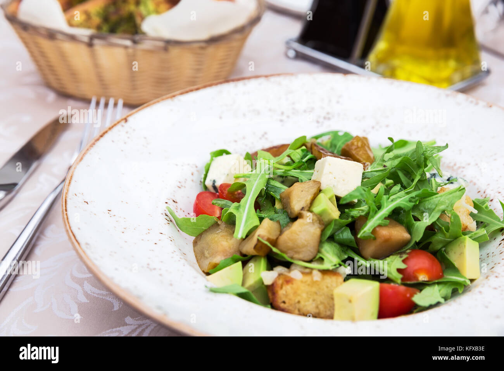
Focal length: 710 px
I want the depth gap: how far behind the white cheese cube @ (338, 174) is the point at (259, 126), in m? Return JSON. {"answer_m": 0.104}
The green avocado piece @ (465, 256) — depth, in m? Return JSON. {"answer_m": 0.360}
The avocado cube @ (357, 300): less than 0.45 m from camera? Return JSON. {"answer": true}
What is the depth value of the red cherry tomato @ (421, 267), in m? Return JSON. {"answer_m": 0.358}
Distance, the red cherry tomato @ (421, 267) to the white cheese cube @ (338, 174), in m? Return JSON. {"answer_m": 0.065}
